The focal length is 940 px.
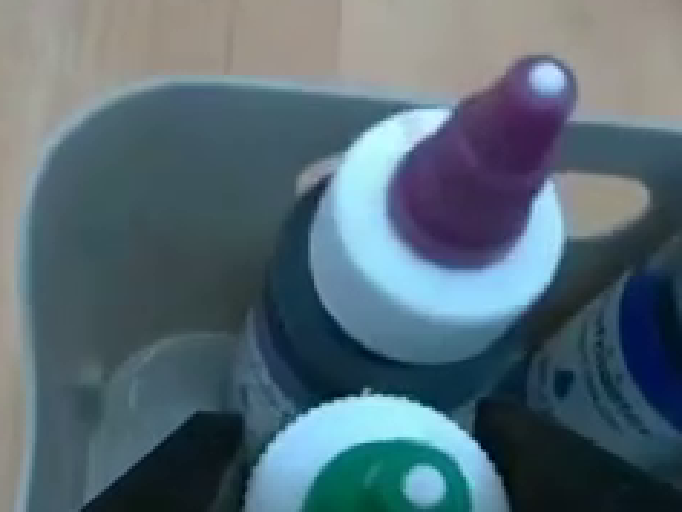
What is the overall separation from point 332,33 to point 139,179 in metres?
0.10

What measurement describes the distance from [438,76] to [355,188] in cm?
12.8

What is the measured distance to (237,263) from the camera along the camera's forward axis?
0.508ft

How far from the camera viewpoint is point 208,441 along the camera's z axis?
91 millimetres

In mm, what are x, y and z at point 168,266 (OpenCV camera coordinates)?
(-29, 2, 152)

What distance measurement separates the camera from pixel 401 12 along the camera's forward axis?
0.748 feet

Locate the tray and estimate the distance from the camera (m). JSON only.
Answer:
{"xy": [102, 217], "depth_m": 0.135}

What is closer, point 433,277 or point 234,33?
point 433,277

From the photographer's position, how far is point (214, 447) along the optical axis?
0.09 meters

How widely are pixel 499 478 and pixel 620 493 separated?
15 mm

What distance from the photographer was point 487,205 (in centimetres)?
9.6

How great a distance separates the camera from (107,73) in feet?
0.67

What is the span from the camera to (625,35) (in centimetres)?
24.0

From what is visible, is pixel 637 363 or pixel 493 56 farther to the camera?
pixel 493 56

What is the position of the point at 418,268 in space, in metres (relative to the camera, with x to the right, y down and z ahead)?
(0.008, 0.001, 0.100)

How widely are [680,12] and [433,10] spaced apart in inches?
2.64

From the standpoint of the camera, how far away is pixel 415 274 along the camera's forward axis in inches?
3.92

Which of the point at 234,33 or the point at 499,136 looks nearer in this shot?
the point at 499,136
